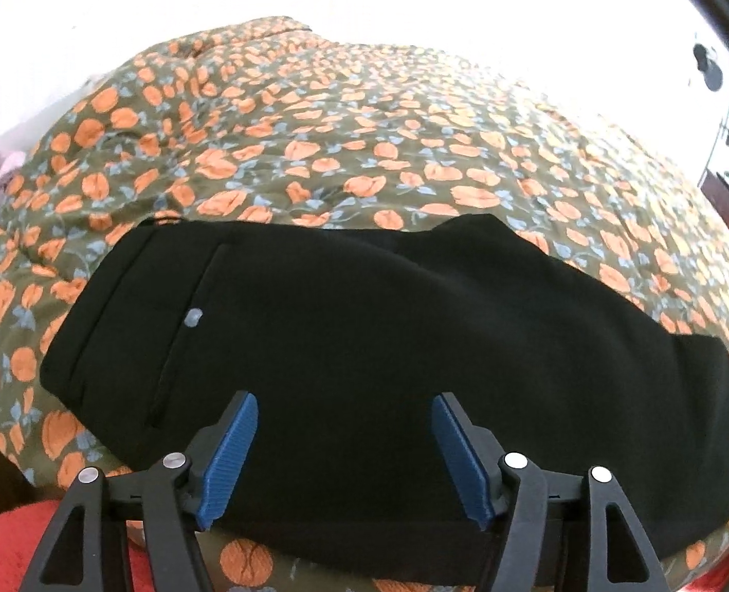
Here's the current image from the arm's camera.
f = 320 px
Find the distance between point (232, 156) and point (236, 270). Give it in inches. Approximately 10.7 in
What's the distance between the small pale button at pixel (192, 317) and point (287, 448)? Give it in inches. Approximately 3.4 in
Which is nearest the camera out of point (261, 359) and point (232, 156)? Point (261, 359)
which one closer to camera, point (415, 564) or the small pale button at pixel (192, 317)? Point (415, 564)
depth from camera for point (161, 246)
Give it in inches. Approximately 7.2 in
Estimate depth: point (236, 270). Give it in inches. Approximately 6.9 in
